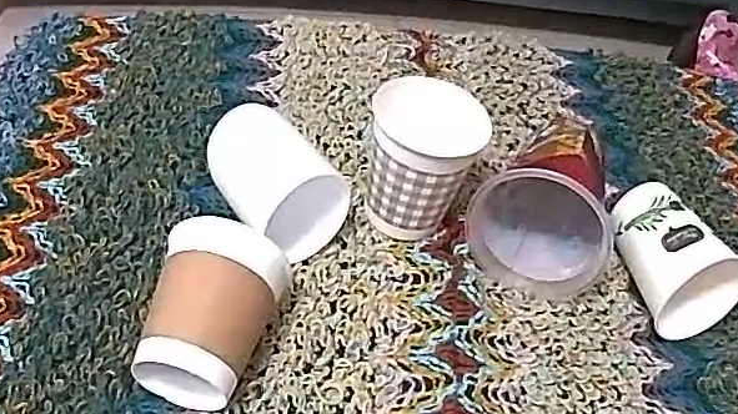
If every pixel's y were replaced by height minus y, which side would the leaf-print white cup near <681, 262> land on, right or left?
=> Right.
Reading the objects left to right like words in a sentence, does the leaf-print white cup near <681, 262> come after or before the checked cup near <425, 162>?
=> After.
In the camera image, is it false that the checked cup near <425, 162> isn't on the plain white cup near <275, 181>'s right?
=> Yes.
